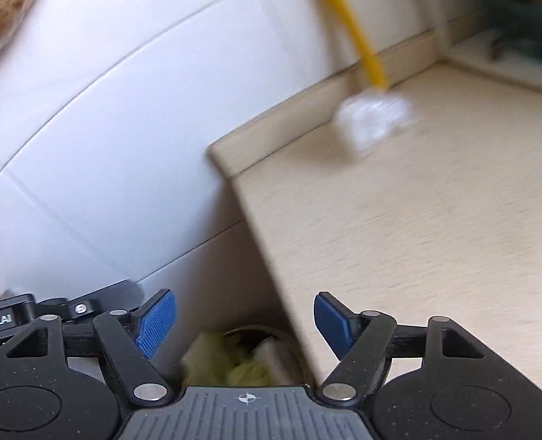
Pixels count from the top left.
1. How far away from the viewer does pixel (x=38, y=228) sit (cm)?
Somewhere near 30.5 centimetres.
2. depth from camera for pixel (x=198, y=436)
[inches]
Estimated at 1.7 inches.
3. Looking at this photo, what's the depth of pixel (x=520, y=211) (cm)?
It's roughly 17.3 centimetres from the lens.
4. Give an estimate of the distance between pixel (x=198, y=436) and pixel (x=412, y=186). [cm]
I get 23.0 centimetres.
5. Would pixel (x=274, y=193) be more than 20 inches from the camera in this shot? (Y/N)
N
